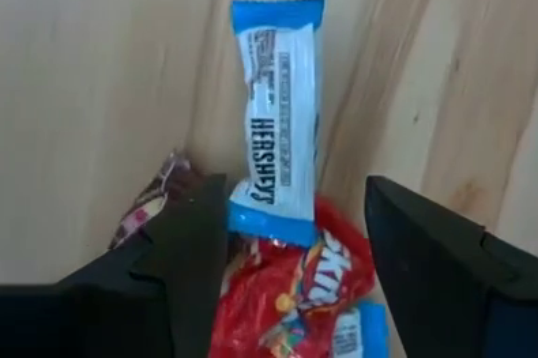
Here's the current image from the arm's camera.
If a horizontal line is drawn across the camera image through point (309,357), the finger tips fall above it.
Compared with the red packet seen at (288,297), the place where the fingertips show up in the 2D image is higher.
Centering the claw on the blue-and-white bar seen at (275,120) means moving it 4 millimeters to the left and 1 millimeter up.
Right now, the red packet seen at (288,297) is 66 millimeters from the gripper tips.
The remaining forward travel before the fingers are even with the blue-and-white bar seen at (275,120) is 50 millimeters.
